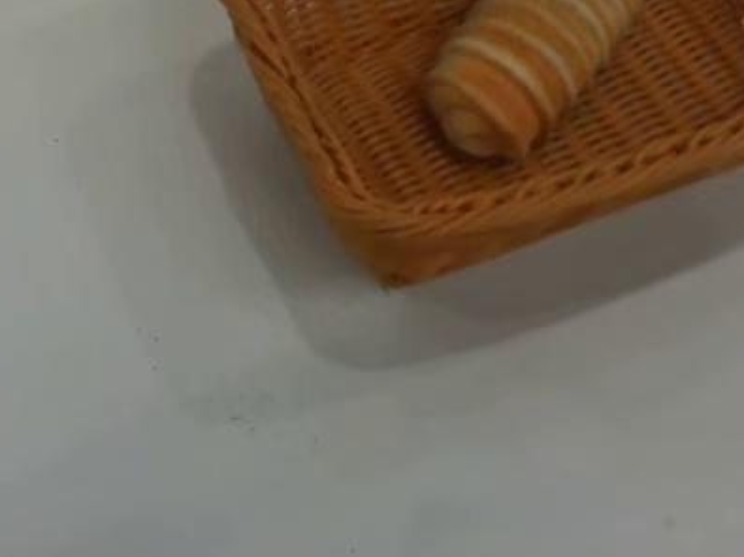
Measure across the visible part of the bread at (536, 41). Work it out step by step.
Real size ≈ 6.0 cm
Opposite edges: (478, 2), (590, 78)
Size in pixels = √((590 - 478)² + (78 - 2)²) = 135 px
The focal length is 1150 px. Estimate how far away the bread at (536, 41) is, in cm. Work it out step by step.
Distance from the camera = focal length × real size / size in pixels = 1150 × 6.0 / 135 = 51.1 cm
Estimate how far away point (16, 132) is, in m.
0.557
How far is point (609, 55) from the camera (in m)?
0.536
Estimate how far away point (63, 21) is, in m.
0.591
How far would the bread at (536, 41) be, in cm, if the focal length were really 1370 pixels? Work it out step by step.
Distance from the camera = focal length × real size / size in pixels = 1370 × 6.0 / 135 = 60.9 cm
